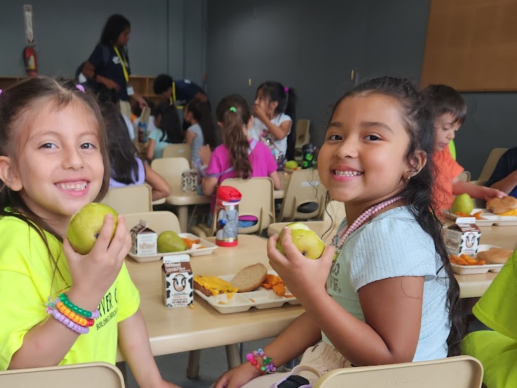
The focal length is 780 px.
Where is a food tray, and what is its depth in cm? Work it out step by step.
Position in the image: (247, 298)
Opposite edges: (195, 295), (296, 298)
Span in pixels = √((296 − 195)² + (298 − 295)²) = 101 px
True span ≈ 19.9 cm
Depth = focal length × true span ÷ span in pixels = 780 × 19.9 ÷ 101 = 153.7 cm
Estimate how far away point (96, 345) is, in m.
1.352
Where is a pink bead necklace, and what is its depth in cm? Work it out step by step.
Position in the image: (363, 220)
Opposite edges: (334, 244), (399, 195)
Span in pixels = √((399 − 334)² + (244 − 195)²) = 81 px
True span ≈ 15.0 cm
Depth = focal length × true span ÷ span in pixels = 780 × 15.0 ÷ 81 = 144.4 cm
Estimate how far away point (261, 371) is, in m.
1.570
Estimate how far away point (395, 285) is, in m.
1.311
